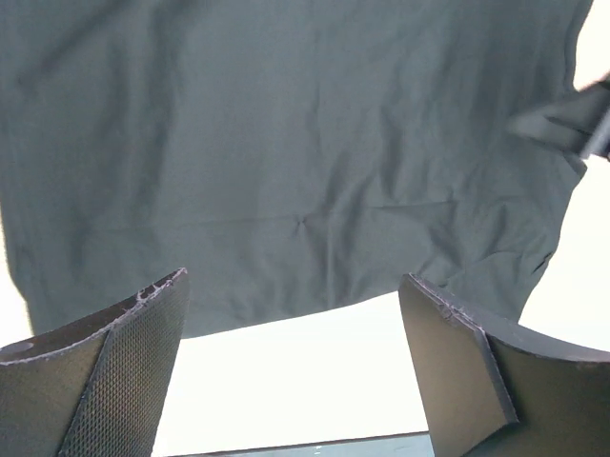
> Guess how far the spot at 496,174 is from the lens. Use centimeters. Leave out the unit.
42.3
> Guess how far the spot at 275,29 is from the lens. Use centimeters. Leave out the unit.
33.0
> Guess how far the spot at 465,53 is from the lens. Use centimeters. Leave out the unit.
39.3
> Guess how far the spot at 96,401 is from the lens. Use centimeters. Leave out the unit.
7.9
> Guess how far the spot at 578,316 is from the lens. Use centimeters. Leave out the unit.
49.4
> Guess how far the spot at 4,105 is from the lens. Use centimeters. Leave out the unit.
27.6
